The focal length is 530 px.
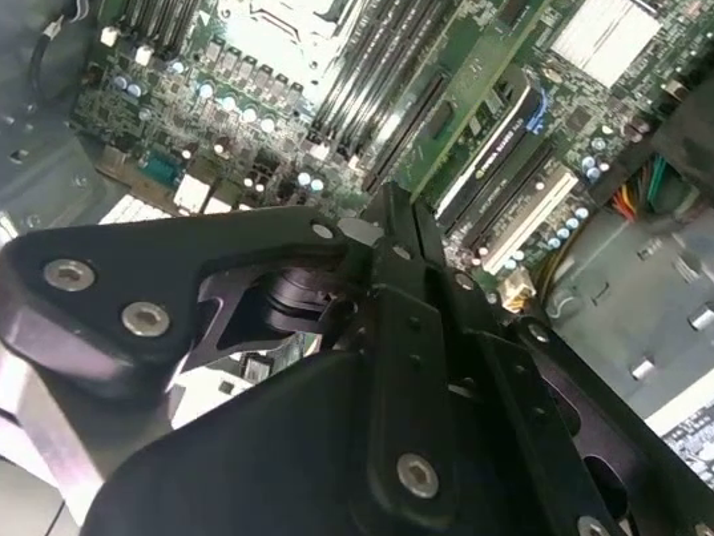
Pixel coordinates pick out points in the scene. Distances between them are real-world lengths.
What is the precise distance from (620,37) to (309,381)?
0.285 meters

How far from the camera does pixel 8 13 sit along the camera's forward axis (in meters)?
0.221

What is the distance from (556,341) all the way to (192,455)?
0.297 ft

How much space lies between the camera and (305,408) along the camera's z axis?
0.253 ft

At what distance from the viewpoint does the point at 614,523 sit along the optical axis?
2.85 inches

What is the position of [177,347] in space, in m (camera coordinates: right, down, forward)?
(-0.025, 0.011, 0.074)

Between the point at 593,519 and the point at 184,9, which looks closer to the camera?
the point at 593,519

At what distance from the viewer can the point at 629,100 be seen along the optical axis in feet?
1.006

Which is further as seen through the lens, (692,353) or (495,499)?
(692,353)

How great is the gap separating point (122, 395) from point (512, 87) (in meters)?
0.243

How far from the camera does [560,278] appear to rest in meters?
0.359

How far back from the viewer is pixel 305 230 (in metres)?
0.113

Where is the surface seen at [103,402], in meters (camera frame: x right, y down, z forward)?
(-0.034, 0.018, 0.072)

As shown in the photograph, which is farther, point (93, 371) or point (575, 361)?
point (575, 361)

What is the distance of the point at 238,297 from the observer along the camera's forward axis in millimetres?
104

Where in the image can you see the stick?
(495,63)

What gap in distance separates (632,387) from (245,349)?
231mm

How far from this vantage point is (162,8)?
290 mm
